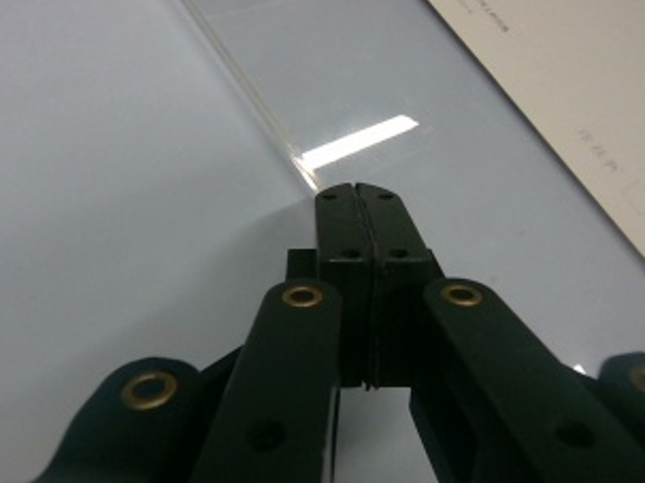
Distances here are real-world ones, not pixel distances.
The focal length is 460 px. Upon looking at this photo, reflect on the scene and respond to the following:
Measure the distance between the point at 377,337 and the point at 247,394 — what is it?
35 mm

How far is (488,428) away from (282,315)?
0.03 m

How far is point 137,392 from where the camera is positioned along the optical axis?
0.06m

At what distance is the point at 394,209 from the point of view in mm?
105

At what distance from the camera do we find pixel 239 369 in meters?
0.06

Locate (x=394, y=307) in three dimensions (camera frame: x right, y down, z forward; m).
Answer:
(0.014, 0.012, 0.086)

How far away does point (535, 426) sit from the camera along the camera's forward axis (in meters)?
0.05

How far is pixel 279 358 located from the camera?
0.212 feet

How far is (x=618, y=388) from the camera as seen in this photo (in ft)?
0.20

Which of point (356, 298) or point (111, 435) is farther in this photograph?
point (356, 298)

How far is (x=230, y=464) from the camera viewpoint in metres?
0.05

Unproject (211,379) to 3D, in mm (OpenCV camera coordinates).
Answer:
(-16, 20, 67)

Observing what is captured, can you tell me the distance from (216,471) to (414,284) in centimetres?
5.0

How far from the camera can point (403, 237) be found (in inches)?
3.65

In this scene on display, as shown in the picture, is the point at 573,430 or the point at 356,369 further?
the point at 356,369

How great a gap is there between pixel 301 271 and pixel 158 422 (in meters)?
0.05

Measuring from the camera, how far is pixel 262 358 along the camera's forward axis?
0.212 feet

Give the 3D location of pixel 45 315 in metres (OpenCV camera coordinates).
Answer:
(-0.074, 0.020, 0.124)

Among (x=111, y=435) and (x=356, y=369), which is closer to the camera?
(x=111, y=435)
